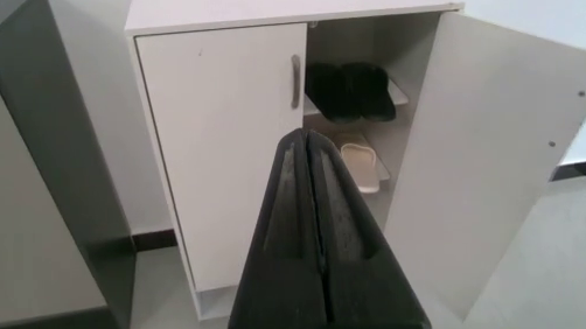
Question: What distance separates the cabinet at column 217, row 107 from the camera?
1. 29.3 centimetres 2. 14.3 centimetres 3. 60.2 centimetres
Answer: 3.

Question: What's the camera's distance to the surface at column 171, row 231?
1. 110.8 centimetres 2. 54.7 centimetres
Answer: 1.

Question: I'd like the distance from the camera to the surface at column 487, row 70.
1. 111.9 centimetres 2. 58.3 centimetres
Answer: 2.

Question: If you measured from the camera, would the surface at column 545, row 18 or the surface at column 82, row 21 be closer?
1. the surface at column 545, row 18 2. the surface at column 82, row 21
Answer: 2.

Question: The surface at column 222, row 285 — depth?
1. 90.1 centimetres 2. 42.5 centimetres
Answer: 1.

